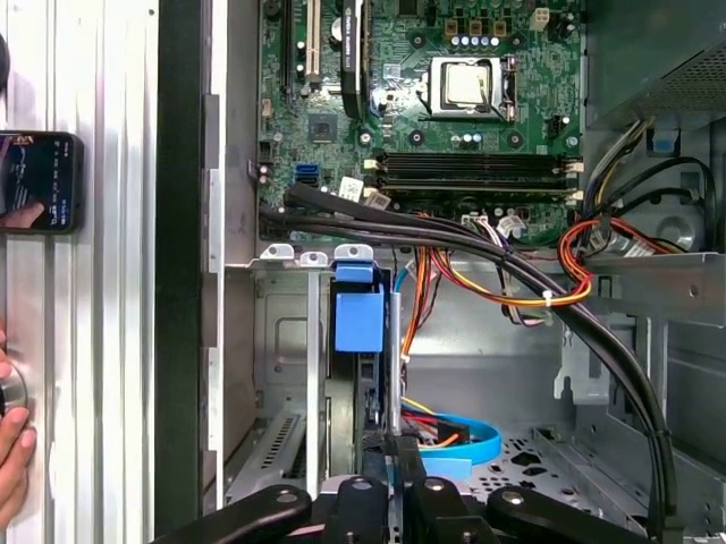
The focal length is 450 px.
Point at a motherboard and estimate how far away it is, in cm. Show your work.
Pixel: (429, 107)
Opposite edges: (259, 119), (580, 122)
Apparent size = √((580 − 259)² + (122 − 119)²) = 321 px
Real size ≈ 24.4 cm
Distance from the camera = focal length × real size / apparent size = 450 × 24.4 / 321 = 34.2 cm
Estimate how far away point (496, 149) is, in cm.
33.8
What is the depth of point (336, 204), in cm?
27.0
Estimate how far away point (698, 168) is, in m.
0.347
